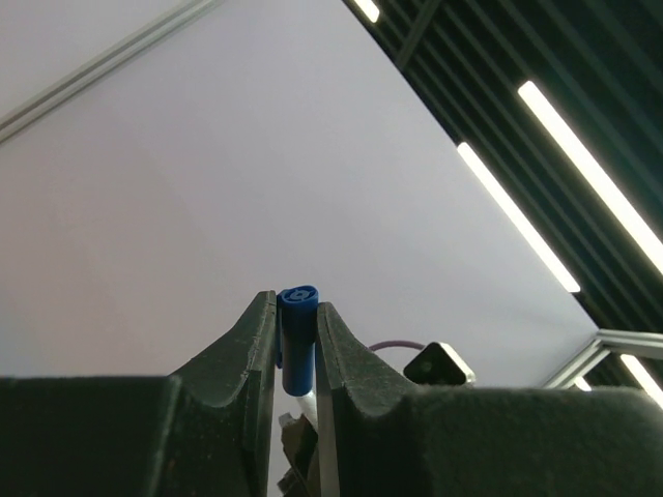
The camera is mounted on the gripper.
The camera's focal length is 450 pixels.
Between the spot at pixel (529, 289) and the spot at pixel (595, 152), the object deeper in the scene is the spot at pixel (595, 152).
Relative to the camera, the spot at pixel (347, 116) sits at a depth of 0.9 m.
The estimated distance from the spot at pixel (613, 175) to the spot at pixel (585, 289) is 0.8 m.
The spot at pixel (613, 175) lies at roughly 2.2 m from the camera.
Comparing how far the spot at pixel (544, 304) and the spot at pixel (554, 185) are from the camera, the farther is the spot at pixel (554, 185).
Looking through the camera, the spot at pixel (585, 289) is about 2.8 m away.
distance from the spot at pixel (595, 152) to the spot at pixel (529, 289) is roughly 1.6 m
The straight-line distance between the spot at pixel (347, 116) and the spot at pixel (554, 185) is 2.1 m.
